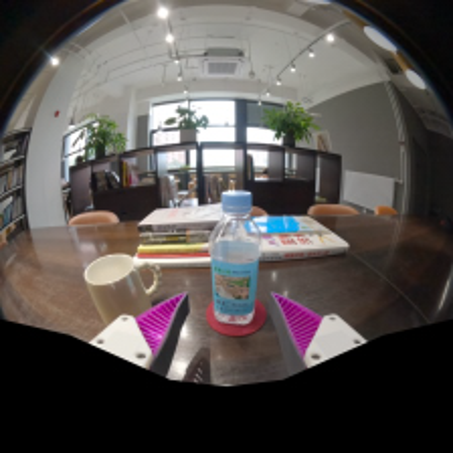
How much jaw opening does the bottle require? Answer: Around 5.0 centimetres
Depth to the bottle, please. Answer: Around 17.6 centimetres
What's the z-distance of the cup from the camera? Answer: Around 16.6 centimetres
